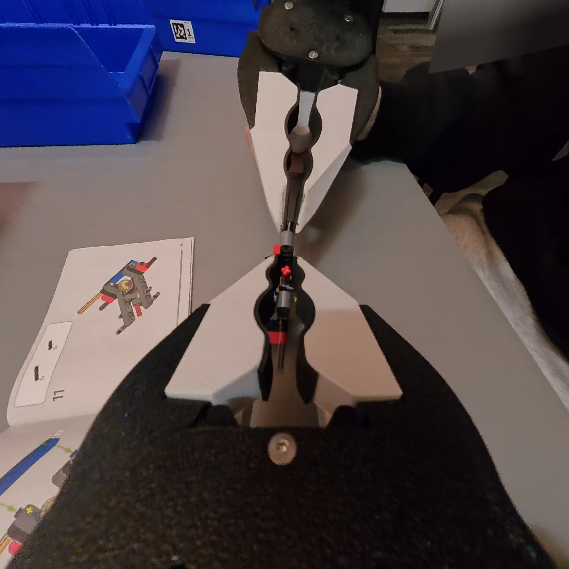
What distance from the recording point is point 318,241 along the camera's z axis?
0.738 ft

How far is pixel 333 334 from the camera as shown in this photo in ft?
0.271

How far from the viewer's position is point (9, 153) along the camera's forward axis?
27.0cm

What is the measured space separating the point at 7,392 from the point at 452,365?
0.301 metres

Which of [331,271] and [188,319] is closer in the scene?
[188,319]

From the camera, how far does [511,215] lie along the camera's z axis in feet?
0.877

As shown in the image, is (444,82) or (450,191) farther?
(450,191)

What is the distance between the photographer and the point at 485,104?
24.4 centimetres

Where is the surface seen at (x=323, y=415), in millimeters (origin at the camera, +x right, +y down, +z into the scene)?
(25, 83, 152)

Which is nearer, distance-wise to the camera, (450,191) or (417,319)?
(417,319)

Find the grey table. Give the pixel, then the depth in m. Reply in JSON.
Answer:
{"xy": [184, 191], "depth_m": 0.251}

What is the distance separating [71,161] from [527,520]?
1.567 ft

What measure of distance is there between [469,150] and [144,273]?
361mm

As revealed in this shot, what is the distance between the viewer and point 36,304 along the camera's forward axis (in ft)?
0.603

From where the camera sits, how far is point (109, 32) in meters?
0.328

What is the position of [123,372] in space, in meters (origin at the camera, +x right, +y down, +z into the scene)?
(-0.108, 0.059, 0.160)

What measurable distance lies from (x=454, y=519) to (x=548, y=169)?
1.168ft

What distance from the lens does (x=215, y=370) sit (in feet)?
0.231
